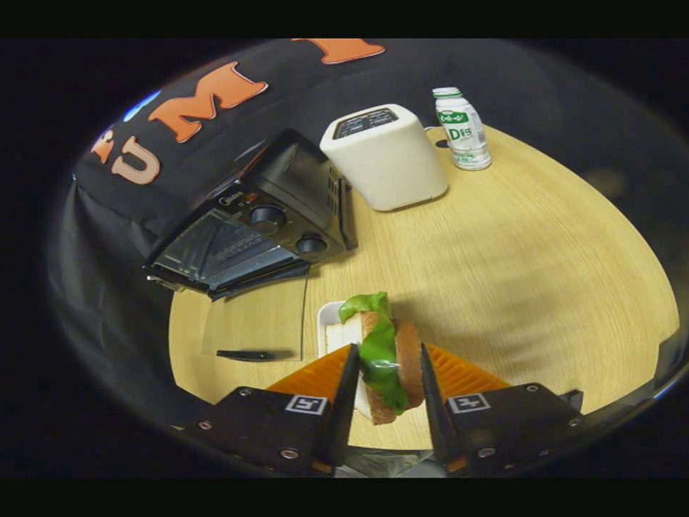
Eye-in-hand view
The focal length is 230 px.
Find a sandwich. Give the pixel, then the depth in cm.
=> (386,359), 12.6 centimetres
